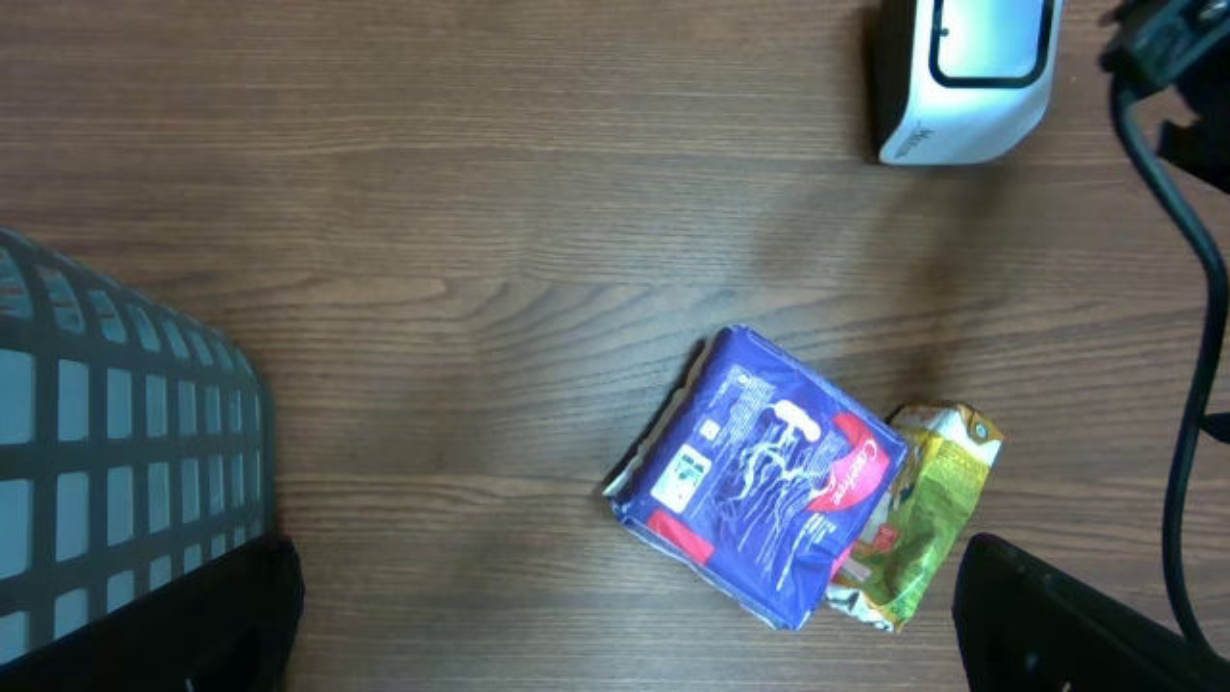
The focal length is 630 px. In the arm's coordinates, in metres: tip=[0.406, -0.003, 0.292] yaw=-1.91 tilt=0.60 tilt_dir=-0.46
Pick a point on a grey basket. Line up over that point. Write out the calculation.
Grey basket: pixel (135, 395)
Going straight down, the gripper lands at: (578, 466)
Error right in the image ≈ -0.169 m
Error up in the image ≈ 0.033 m
Image right, in the arm's axes = (cos(yaw), sin(yaw)) = (cos(-1.91), sin(-1.91)) = (-0.333, -0.943)
Image up, in the arm's axes = (-sin(yaw), cos(yaw)) = (0.943, -0.333)
Move = error right × image right + error up × image up = -0.169 × (-0.333, -0.943) + 0.033 × (0.943, -0.333) = (0.087, 0.148) m
New position = tip + move = (0.406, -0.003) + (0.087, 0.148) = (0.493, 0.145) m
Distance to move = √(0.087² + 0.148²) = 0.172 m
Already lined up (within 0.02 m)? 0.172 ≥ 0.02, so no
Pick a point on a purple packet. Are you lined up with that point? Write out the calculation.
Purple packet: pixel (750, 487)
Going straight down, the gripper lands at: (578, 466)
Error right in the image ≈ 0.092 m
Error up in the image ≈ -0.008 m
Image right, in the arm's axes = (cos(yaw), sin(yaw)) = (cos(-1.91), sin(-1.91)) = (-0.333, -0.943)
Image up, in the arm's axes = (-sin(yaw), cos(yaw)) = (0.943, -0.333)
Move = error right × image right + error up × image up = 0.092 × (-0.333, -0.943) + (-0.008) × (0.943, -0.333) = (-0.038, -0.084) m
New position = tip + move = (0.406, -0.003) + (-0.038, -0.084) = (0.368, -0.087) m
Distance to move = √((-0.038)² + (-0.084)²) = 0.092 m
Lined up (within 0.02 m)? 0.092 ≥ 0.02, so no
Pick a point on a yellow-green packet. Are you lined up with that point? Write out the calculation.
Yellow-green packet: pixel (925, 510)
Going straight down, the gripper lands at: (578, 466)
Error right in the image ≈ 0.195 m
Error up in the image ≈ -0.021 m
Image right, in the arm's axes = (cos(yaw), sin(yaw)) = (cos(-1.91), sin(-1.91)) = (-0.333, -0.943)
Image up, in the arm's axes = (-sin(yaw), cos(yaw)) = (0.943, -0.333)
Move = error right × image right + error up × image up = 0.195 × (-0.333, -0.943) + (-0.021) × (0.943, -0.333) = (-0.085, -0.177) m
New position = tip + move = (0.406, -0.003) + (-0.085, -0.177) = (0.321, -0.180) m
Distance to move = √((-0.085)² + (-0.177)²) = 0.196 m
Lined up (within 0.02 m)? 0.196 ≥ 0.02, so no
